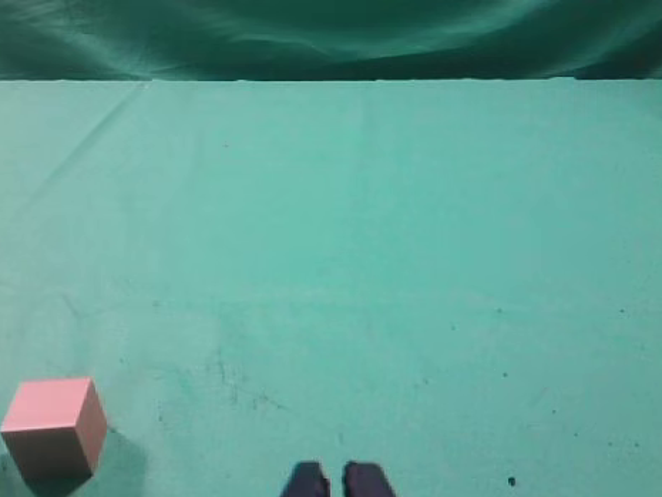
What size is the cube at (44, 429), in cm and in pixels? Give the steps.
Real span ≈ 4.4 cm
Edges: (0, 433), (107, 425)
Apparent span = √((107 − 0)² + (433 − 425)²) = 107 px
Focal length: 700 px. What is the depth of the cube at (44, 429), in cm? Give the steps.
Depth = focal length × real span / apparent span = 700 × 4.4 / 107 = 28.8 cm
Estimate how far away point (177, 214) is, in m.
0.472
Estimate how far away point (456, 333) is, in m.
0.356
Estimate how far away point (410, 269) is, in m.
0.404
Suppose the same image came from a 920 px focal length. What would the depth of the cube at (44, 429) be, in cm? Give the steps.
Depth = focal length × real span / apparent span = 920 × 4.4 / 107 = 37.8 cm
